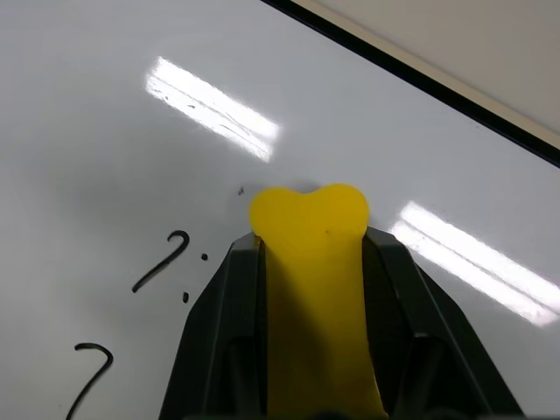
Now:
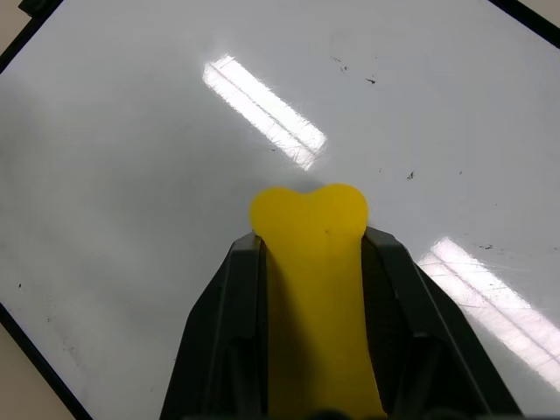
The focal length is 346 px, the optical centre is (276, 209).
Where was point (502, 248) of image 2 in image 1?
hidden
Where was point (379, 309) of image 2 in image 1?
on the gripper
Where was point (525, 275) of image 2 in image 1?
hidden
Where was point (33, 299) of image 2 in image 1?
out of view
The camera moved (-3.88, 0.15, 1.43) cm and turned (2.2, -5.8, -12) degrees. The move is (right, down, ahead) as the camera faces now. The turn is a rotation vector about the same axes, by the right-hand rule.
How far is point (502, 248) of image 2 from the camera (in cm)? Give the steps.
Same point in image 1: hidden, so can't triangulate
Estimated depth ≈ 11.0 cm
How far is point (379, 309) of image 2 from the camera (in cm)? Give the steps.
Same point in image 1: it moves with the camera, so can't triangulate
Estimated depth ≈ 7.6 cm
